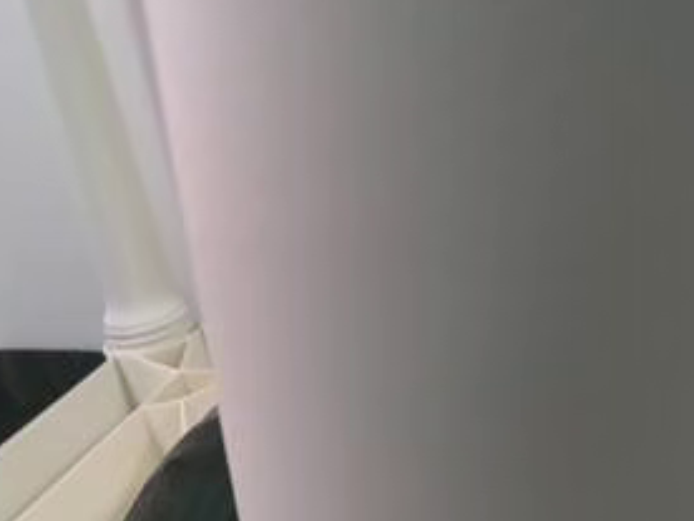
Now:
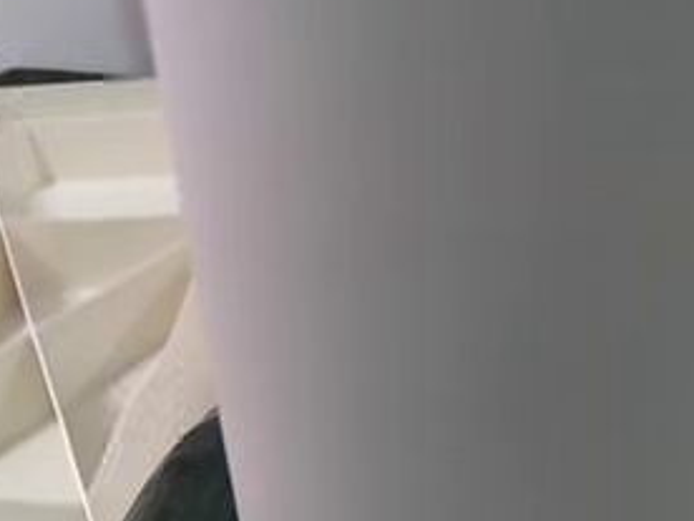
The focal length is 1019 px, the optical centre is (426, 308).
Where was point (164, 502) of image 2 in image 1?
on the gripper
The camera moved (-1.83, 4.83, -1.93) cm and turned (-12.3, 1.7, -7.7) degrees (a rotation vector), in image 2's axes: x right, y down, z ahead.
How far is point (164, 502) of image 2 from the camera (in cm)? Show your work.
In image 1: it moves with the camera, so can't triangulate
Depth ~ 7.0 cm
